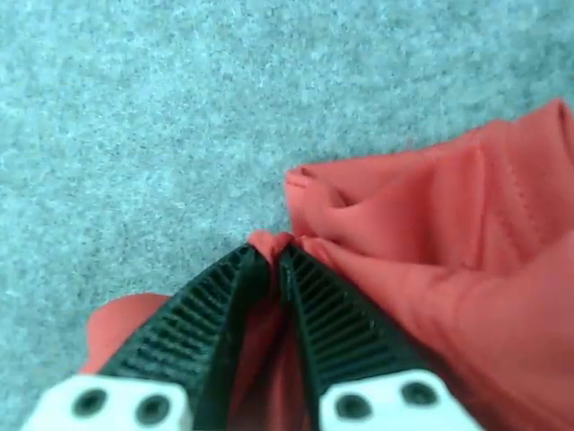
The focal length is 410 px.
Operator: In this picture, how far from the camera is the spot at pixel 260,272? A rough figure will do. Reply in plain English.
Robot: Roughly 0.12 meters from the viewpoint.
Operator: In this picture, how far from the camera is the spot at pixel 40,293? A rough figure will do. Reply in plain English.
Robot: Roughly 0.15 meters from the viewpoint.
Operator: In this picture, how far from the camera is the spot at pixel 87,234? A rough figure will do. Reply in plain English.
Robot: Roughly 0.14 meters from the viewpoint.
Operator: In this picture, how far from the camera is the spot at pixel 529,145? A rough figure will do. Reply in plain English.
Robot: Roughly 0.11 meters from the viewpoint.
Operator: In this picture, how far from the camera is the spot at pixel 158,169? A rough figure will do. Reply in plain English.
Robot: Roughly 0.14 meters from the viewpoint.
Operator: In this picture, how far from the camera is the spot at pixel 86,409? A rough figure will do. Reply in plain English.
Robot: Roughly 0.07 meters from the viewpoint.
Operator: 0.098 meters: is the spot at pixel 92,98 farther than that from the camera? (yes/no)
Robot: Yes
